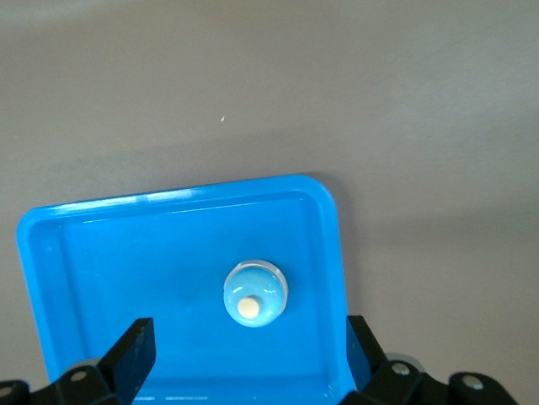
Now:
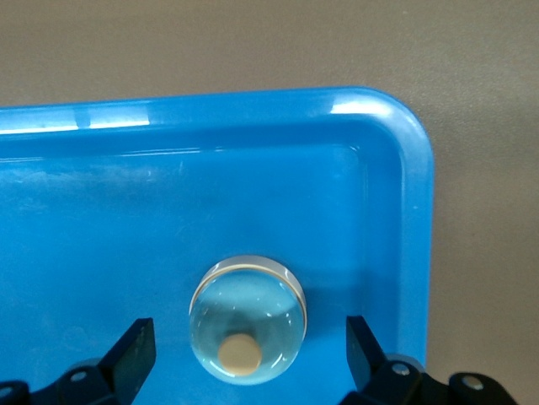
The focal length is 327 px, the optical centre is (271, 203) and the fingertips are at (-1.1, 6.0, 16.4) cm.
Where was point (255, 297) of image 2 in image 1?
[257, 280]
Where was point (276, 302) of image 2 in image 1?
[269, 283]
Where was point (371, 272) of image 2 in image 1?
[315, 264]
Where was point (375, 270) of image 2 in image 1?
[316, 263]
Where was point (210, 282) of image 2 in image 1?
[235, 273]
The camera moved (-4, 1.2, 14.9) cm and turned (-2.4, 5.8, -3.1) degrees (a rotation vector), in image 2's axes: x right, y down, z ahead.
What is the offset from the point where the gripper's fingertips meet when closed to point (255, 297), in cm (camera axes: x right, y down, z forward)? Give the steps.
Same point in image 1: (257, 280)
Lens distortion: small
Without the rotation = (257, 280) rotated by (2.4, -5.8, 3.1) degrees = (220, 265)
Parallax in x = 220 − 255 = -35 px
Pixels from centre = 220 − 271 = -51 px
Depth = (focal length × move right − pixels from centre × move ahead) ÷ parallax = (327 × (-4) − (-51) × 14.9) ÷ (-35) = (-1308 − (-759.9)) ÷ (-35) = -548.1 ÷ (-35) = 15.7 cm
Right of the camera = (x − centre x) × depth ÷ focal length = (255 − 271) × 15.7 ÷ 327 = -0.8 cm
Down from the camera = (y − centre y) × depth ÷ focal length = (297 − 203) × 15.7 ÷ 327 = 4.5 cm
From the fingertips = (right, down, depth) − fingertips = (-0.8, 4.5, 15.7) − (-1.1, 6.0, 16.4) = (0.3, -1.5, -0.7) cm
Between the fingers? maybe
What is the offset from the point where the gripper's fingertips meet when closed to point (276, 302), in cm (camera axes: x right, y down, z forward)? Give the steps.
Same point in image 1: (269, 283)
Lens distortion: small
Without the rotation = (269, 283) rotated by (2.4, -5.8, 3.1) degrees = (232, 268)
Parallax in x = 232 − 276 = -44 px
Pixels from centre = 232 − 271 = -39 px
Depth = (focal length × move right − pixels from centre × move ahead) ÷ parallax = (327 × (-4) − (-39) × 14.9) ÷ (-44) = (-1308 − (-581.1)) ÷ (-44) = -726.9 ÷ (-44) = 16.5 cm
Right of the camera = (x − centre x) × depth ÷ focal length = (276 − 271) × 16.5 ÷ 327 = 0.3 cm
Down from the camera = (y − centre y) × depth ÷ focal length = (302 − 203) × 16.5 ÷ 327 = 5.0 cm
From the fingertips = (right, down, depth) − fingertips = (0.3, 5.0, 16.5) − (-1.1, 6.0, 16.4) = (1.4, -1.0, 0.1) cm
Between the fingers? yes
